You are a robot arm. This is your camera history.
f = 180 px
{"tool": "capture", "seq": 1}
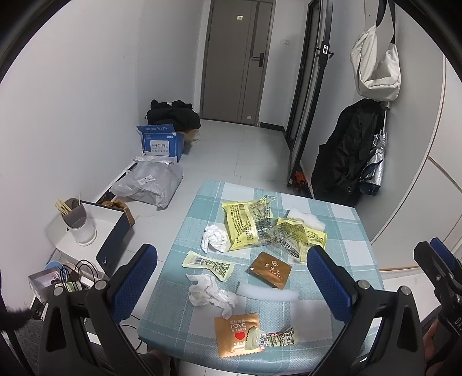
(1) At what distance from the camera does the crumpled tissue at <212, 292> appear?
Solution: 0.239 meters
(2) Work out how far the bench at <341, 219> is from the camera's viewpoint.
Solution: 0.392 meters
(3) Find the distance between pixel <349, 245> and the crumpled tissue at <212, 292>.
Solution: 0.312 meters
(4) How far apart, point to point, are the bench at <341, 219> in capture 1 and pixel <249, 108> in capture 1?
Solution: 2.277 meters
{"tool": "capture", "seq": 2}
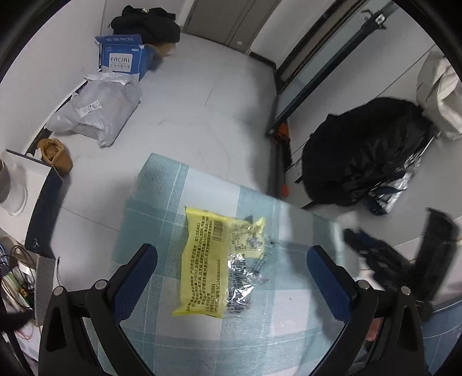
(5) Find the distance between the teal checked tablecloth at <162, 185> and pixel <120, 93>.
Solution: 0.705 meters
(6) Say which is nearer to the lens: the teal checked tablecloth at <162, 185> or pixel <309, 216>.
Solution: the teal checked tablecloth at <162, 185>
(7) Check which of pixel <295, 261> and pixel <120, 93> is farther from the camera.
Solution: pixel <120, 93>
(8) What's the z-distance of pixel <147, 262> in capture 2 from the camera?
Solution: 0.092 meters
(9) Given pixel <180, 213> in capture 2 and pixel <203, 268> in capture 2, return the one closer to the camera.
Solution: pixel <203, 268> in capture 2
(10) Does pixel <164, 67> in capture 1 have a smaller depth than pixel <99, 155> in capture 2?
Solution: no
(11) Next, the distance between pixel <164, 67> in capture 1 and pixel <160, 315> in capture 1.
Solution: 1.704 meters
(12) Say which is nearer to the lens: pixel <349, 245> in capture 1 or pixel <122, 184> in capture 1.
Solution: pixel <349, 245> in capture 1
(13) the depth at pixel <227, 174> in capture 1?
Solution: 1.295 meters
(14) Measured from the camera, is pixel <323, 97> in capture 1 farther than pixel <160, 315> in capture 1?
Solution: yes
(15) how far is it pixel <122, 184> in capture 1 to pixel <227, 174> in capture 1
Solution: 0.734 meters
